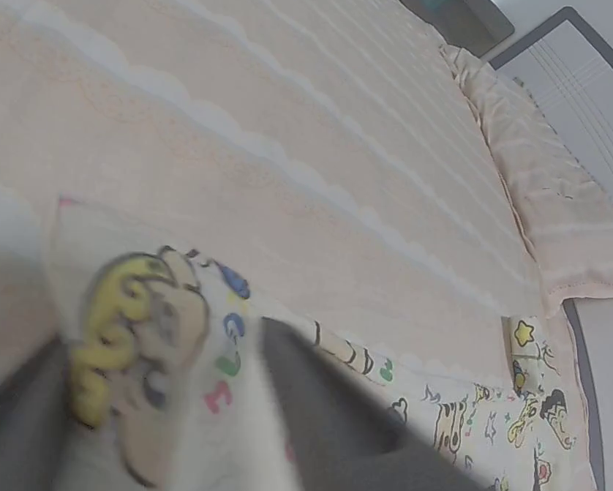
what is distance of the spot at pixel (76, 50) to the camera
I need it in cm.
roughly 10.1 cm

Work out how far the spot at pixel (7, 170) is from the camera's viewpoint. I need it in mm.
roughly 75 mm

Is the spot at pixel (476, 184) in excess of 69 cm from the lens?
no

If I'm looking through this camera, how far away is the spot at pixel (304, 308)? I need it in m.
roughly 0.153 m

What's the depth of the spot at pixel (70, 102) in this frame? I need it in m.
roughly 0.095 m

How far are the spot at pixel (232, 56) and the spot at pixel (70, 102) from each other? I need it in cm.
roughly 10.5 cm

